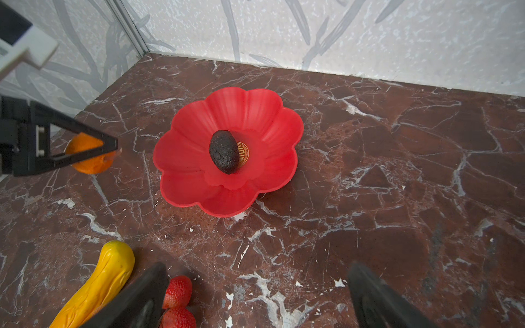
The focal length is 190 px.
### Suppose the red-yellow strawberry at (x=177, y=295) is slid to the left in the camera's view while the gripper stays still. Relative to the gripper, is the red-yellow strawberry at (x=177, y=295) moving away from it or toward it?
Away from it

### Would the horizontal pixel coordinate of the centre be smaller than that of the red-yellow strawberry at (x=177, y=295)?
No

